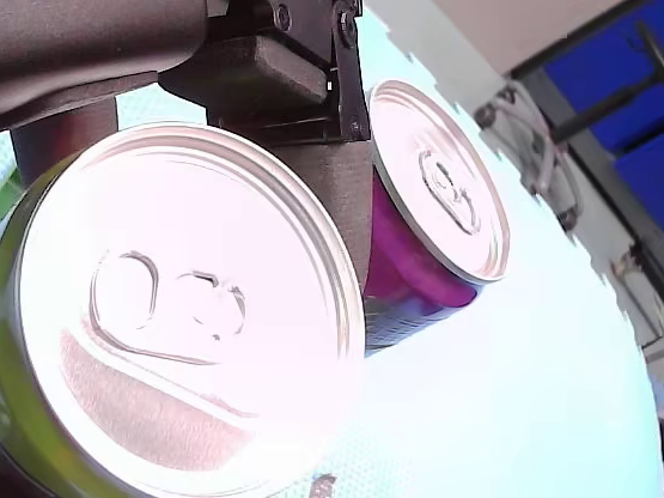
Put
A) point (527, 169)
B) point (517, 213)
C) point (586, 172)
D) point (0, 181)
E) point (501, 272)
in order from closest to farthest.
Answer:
point (501, 272), point (0, 181), point (517, 213), point (527, 169), point (586, 172)

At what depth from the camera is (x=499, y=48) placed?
2.539m

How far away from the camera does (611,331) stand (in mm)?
683

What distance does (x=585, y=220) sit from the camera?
254.8cm

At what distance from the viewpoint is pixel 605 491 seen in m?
0.541

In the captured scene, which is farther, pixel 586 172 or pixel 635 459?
pixel 586 172

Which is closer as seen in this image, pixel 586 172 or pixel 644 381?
pixel 644 381

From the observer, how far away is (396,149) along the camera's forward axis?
180mm

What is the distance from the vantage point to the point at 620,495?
0.562 meters

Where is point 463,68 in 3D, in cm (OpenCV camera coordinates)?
(41.0, -55.7, 237.7)

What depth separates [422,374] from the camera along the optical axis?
0.418 metres

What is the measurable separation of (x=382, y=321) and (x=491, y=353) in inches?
12.29

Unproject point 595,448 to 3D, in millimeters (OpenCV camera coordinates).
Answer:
(200, 146, 552)

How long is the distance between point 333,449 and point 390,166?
20.2 cm

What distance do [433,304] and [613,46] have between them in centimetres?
252.0

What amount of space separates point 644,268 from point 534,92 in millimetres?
797

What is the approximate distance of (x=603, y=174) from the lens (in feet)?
9.162

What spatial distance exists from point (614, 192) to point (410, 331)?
286.2 centimetres

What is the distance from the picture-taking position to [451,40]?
2414 millimetres

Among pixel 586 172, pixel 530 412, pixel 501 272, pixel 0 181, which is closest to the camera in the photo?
pixel 501 272

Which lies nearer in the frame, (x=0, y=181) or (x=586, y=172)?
(x=0, y=181)

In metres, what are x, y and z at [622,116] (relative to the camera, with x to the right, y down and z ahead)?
(1.046, -0.481, 2.623)

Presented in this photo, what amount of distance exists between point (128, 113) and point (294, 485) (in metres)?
0.177
